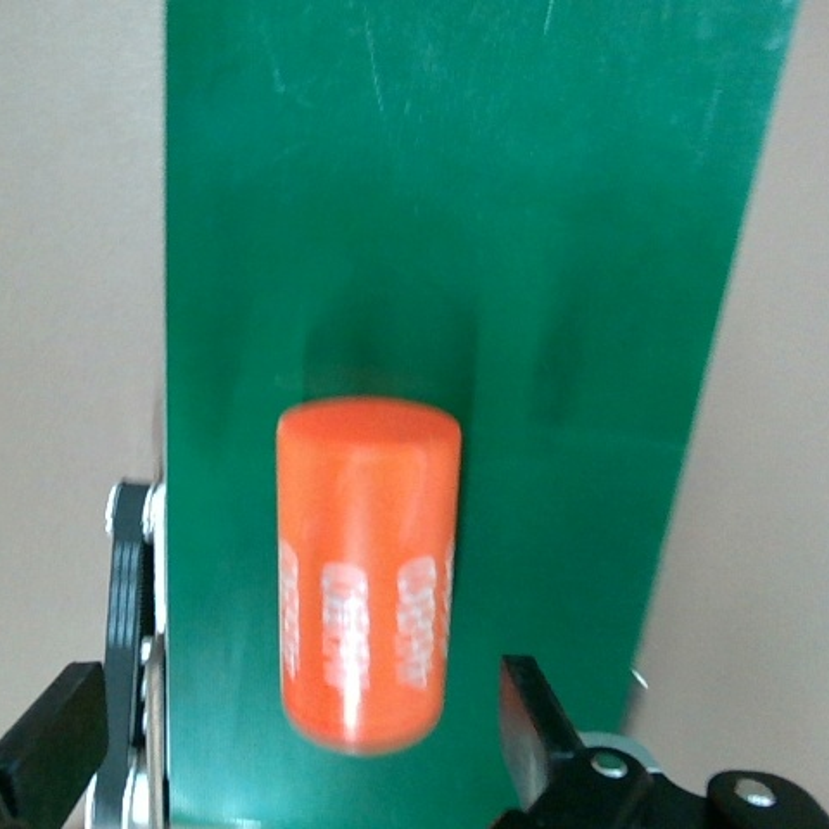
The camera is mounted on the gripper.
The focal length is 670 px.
From the wrist cam's point of view, where is the orange cylinder relative to the gripper's aim, horizontally and vertically in centimetres? A rough figure will do. Return JSON. Count right and up as positive. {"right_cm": 1, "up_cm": 3}
Report the depth value at the orange cylinder. (in centimetres) A rough figure will do. Return JSON. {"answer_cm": 16}
